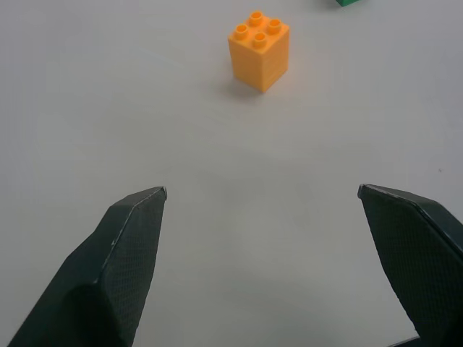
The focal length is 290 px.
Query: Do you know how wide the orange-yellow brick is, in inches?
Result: roughly 1.7in
